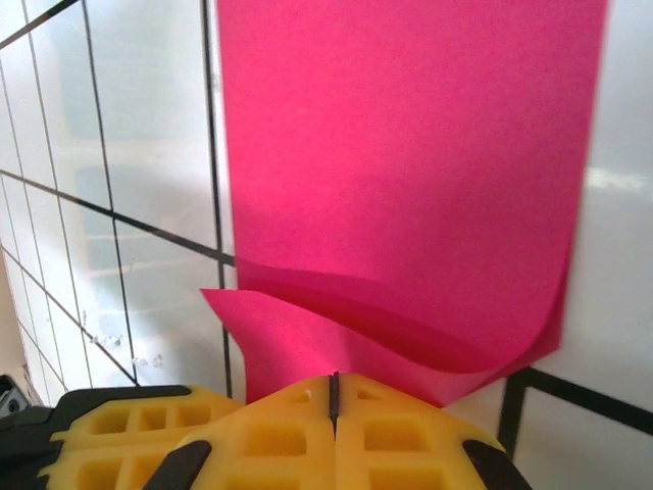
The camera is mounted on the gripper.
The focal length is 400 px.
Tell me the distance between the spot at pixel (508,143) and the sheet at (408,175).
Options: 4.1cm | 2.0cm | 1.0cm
2.0cm
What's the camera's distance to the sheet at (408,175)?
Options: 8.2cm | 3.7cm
8.2cm
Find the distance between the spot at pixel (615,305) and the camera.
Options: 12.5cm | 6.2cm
6.2cm
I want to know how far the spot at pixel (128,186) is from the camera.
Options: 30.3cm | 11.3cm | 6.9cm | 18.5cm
18.5cm
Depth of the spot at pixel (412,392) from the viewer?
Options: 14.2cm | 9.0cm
9.0cm
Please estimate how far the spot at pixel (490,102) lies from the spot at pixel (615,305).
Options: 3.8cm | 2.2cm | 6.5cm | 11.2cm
3.8cm
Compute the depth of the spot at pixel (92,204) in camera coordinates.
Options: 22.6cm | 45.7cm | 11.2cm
22.6cm
